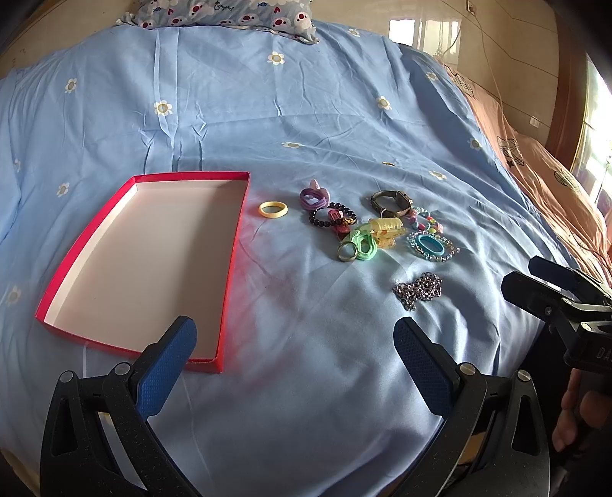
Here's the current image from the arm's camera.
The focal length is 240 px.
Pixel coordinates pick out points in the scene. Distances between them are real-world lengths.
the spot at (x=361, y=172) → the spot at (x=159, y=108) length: 18.6 inches
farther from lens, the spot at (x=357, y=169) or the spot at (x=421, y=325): the spot at (x=357, y=169)
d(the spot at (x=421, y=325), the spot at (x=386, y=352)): 1.9 inches
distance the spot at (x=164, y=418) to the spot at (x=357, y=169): 17.7 inches
